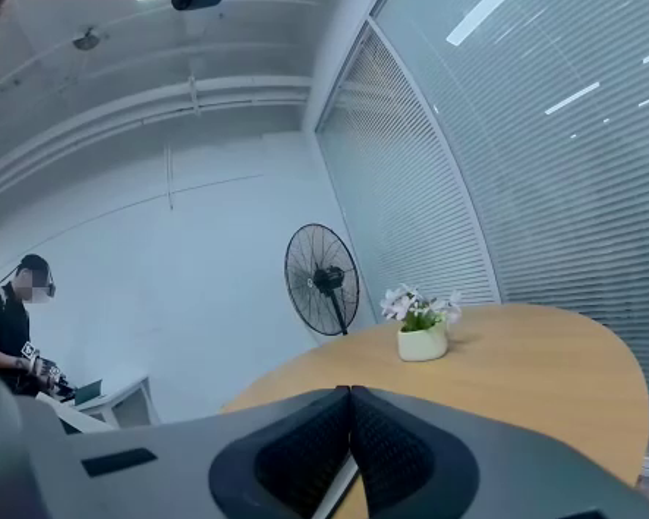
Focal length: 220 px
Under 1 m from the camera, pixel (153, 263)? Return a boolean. false
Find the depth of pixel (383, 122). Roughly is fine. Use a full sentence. In this image, the depth of pixel (383, 122) is roughly 1.1 m.
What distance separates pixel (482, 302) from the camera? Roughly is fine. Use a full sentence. The camera sees pixel (482, 302) at a depth of 0.8 m.
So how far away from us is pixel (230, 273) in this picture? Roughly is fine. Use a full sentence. The camera depth at pixel (230, 273) is 1.7 m.
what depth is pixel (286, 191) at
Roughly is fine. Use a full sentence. Relative to the camera, pixel (286, 191) sits at a depth of 2.0 m.
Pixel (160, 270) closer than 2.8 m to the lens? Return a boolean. true
